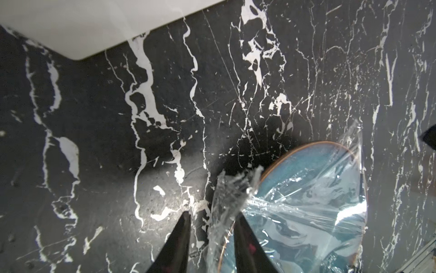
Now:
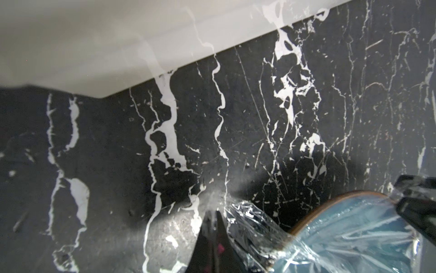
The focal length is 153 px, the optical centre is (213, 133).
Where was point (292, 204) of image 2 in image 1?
[264, 156]
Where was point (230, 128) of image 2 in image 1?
[204, 89]
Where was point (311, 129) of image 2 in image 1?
[278, 90]
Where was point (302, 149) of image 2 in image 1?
[270, 107]
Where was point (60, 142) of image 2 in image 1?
[44, 104]
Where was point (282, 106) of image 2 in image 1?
[250, 68]
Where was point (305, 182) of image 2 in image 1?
[274, 137]
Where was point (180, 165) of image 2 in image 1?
[160, 124]
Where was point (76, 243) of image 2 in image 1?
[72, 194]
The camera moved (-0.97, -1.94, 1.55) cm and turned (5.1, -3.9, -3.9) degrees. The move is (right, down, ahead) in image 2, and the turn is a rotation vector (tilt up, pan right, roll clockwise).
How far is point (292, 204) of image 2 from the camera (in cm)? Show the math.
Same point in image 1: (264, 156)
Lens distortion: small, but non-square pixels can throw off triangulation
Depth ≈ 13.9 cm
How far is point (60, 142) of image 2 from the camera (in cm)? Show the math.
Same point in image 1: (44, 104)
Lens distortion: small
Corrected for the turn = (44, 104) rotated by (-5.1, 3.9, 3.9) degrees = (69, 109)
Parallax in y = 109 - 142 = -33 px
Pixels from centre = 109 - 133 = -24 px
Depth = (focal length × move down - pixels from centre × move ahead) / parallax = (153 × (-1.94) - (-24) × 1.55) / (-33) = (-296.82 - (-37.2)) / (-33) = -259.62 / (-33) = 7.9 cm
